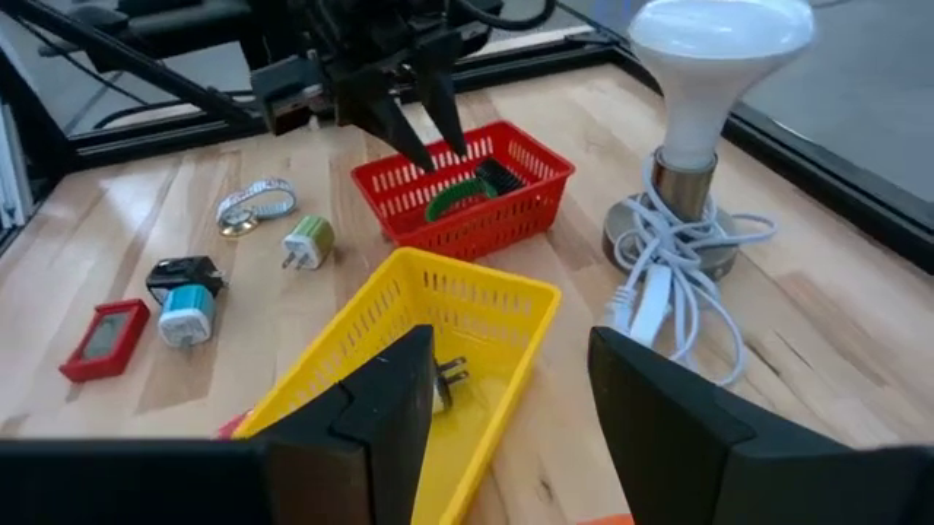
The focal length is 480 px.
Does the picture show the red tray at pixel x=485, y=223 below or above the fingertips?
Above.
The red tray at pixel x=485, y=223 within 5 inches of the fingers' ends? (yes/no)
No.
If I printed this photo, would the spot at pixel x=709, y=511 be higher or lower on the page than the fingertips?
Lower.
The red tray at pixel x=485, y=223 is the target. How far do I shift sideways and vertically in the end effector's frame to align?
0.1 inches right; 1.6 inches down.
